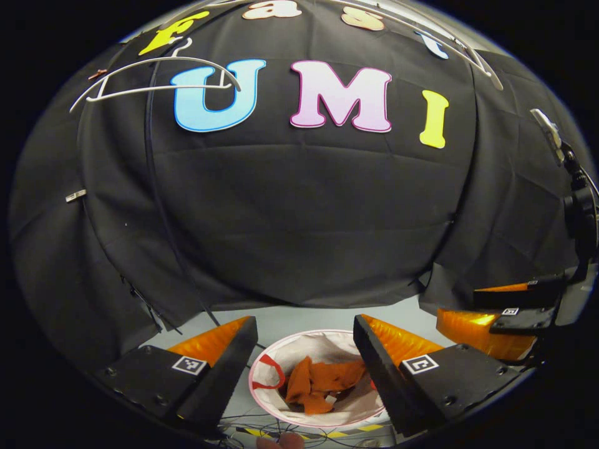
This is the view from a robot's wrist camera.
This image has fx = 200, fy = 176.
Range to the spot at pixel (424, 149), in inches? about 22.0 in
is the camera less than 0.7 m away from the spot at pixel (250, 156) yes
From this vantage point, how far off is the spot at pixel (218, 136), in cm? about 49.7 cm
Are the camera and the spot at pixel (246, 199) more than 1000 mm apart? no
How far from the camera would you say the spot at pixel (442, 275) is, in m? about 0.654 m
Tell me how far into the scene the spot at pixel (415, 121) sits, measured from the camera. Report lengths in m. about 0.519 m
